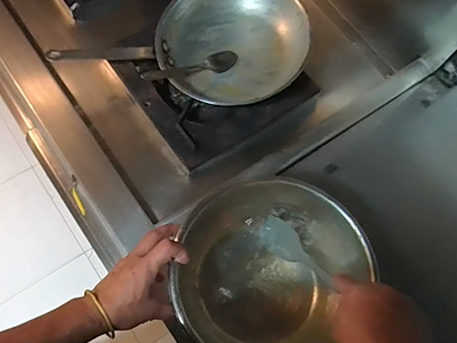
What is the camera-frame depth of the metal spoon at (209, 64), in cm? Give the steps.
Edges: (145, 80), (237, 55)
Real size across the line of sight: about 17.2 cm
Size in pixels = sqrt((237 - 145)^2 + (80 - 55)^2) = 95 px
Focal length: about 380 px
Distance from the camera = focal length * real size / size in pixels = 380 * 17.2 / 95 = 68.8 cm
